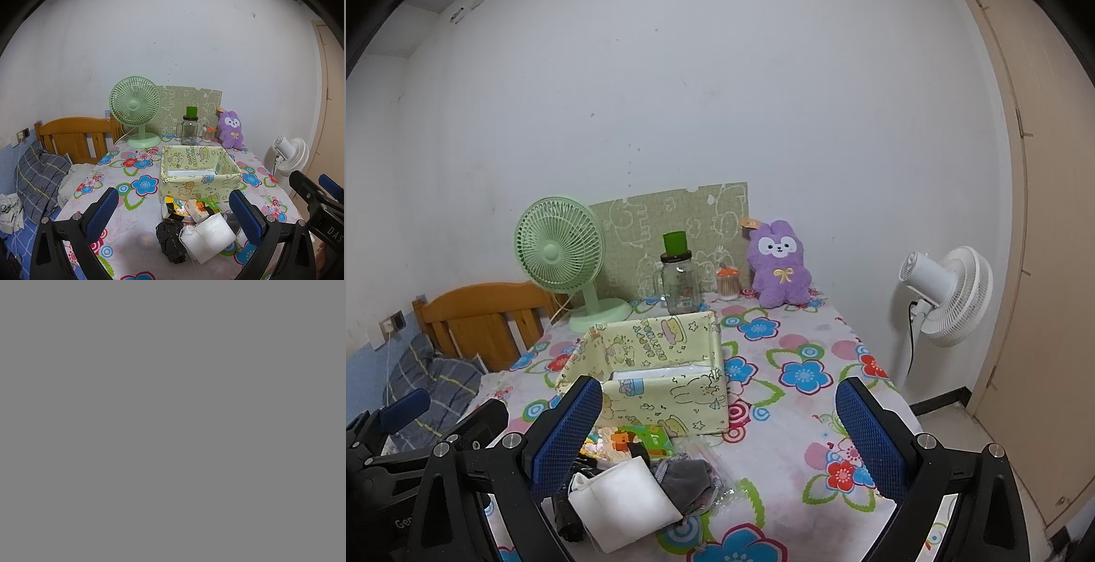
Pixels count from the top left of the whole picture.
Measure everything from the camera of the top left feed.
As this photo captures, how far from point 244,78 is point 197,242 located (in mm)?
808

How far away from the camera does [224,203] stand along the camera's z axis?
32.2 centimetres

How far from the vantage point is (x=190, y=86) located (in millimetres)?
650

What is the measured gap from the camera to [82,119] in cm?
68.8

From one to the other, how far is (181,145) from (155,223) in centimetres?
44.5

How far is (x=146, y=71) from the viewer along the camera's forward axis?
0.612m

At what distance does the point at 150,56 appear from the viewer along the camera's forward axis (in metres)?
0.570

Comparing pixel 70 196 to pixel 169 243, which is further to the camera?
pixel 70 196

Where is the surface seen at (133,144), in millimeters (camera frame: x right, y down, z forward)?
(-190, -28, 615)

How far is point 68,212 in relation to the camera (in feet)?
0.790

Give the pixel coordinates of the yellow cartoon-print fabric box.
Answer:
(200,172)

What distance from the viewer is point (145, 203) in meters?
0.316

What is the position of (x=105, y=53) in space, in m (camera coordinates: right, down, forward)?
(-0.399, -0.568, 0.539)

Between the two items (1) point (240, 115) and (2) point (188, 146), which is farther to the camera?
(1) point (240, 115)

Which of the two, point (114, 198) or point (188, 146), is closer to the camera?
point (114, 198)

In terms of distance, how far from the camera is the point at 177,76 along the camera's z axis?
2.052 feet

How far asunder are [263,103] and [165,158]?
0.735m

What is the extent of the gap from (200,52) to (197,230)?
76.5 centimetres
